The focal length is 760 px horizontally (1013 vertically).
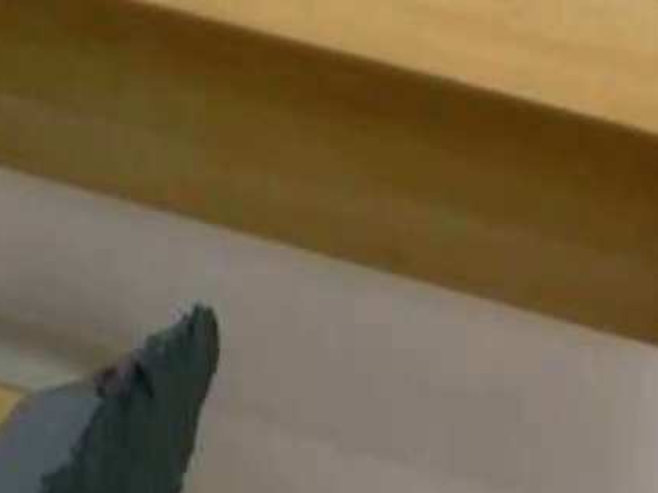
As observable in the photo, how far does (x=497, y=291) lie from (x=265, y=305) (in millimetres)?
350

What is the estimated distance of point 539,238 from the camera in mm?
968

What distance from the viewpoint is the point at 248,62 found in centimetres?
107.8

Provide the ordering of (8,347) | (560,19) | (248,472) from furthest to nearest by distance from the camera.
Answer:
(248,472) → (8,347) → (560,19)

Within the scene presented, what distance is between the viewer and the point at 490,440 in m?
1.051

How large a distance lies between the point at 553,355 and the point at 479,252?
0.544ft

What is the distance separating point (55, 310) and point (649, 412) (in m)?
0.882

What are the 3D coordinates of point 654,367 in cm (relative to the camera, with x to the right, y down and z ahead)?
(45.2, 12.5, 99.9)

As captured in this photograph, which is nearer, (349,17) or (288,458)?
(349,17)

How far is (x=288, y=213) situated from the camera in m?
1.060

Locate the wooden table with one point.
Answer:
(420,89)

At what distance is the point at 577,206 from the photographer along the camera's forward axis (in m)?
0.956

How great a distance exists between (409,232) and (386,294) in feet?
0.365

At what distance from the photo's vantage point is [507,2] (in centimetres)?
62.0

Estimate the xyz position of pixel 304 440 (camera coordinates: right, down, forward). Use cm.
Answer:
(-3.3, 21.3, 111.8)

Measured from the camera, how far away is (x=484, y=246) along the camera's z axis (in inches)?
38.86

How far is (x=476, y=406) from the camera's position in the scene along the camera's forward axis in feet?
3.476
